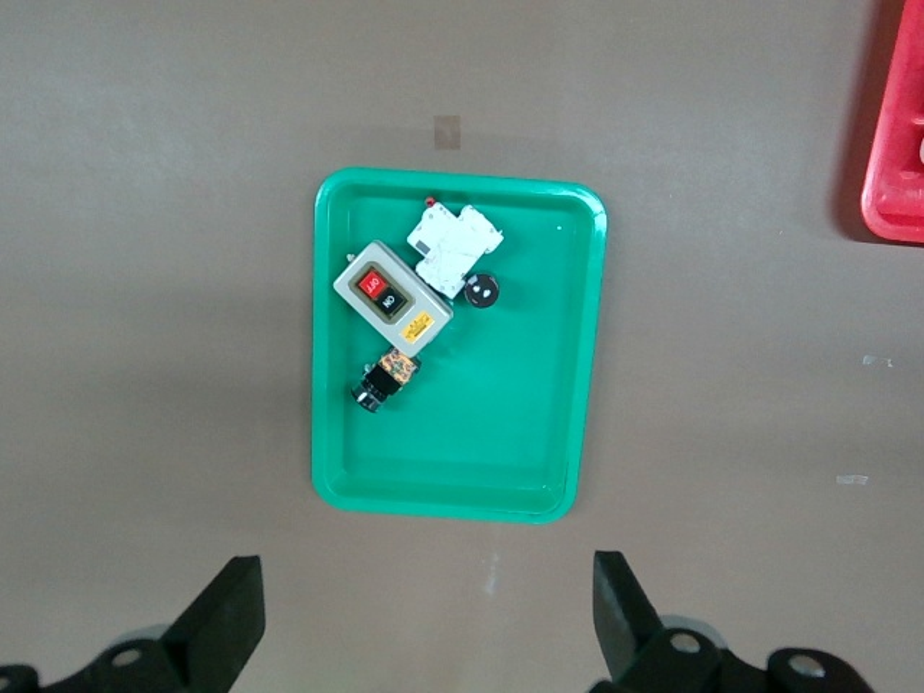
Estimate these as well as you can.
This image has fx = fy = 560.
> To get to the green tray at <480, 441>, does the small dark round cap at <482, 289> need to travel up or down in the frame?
down
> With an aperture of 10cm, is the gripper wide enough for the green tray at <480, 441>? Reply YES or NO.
NO.
